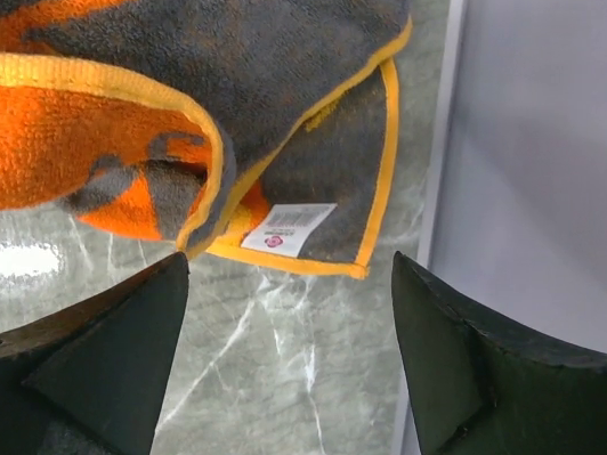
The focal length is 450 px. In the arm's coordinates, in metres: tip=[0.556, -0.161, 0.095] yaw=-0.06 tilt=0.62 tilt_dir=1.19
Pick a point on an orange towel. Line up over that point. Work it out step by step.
Orange towel: at (43, 154)
Where the gripper would land: (265, 215)
Error right in the picture ≈ -0.066 m
Error up in the picture ≈ 0.041 m
Picture right, in the arm's axes = (cos(yaw), sin(yaw)) = (cos(-0.06), sin(-0.06)) = (0.998, -0.060)
Picture up, in the arm's axes = (-sin(yaw), cos(yaw)) = (0.060, 0.998)
Move = error right · picture right + error up · picture up = -0.066 · (0.998, -0.060) + 0.041 · (0.060, 0.998) = (-0.063, 0.045) m
New position = tip + move = (0.556, -0.161) + (-0.063, 0.045) = (0.493, -0.116) m
Distance to move = √((-0.063)² + 0.045²) = 0.077 m
Already lined up (within 0.02 m)? 0.077 ≥ 0.02, so no
